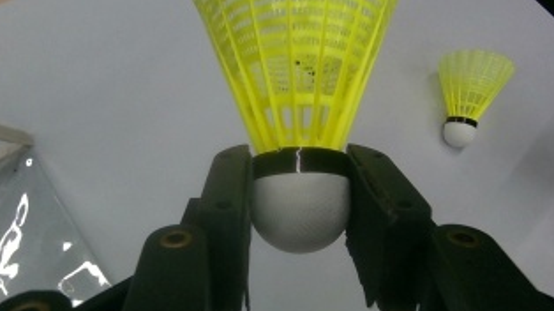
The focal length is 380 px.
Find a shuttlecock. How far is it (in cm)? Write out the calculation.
Location: (475, 71)
Endpoints: (440, 77), (488, 107)
Apparent size = sqrt((488 - 440)^2 + (107 - 77)^2) = 57 px
Real size: about 4.9 cm
Distance = focal length * real size / apparent size = 380 * 4.9 / 57 = 32.7 cm
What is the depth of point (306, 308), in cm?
27.4
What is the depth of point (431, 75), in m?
0.383
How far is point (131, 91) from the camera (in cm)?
30.3
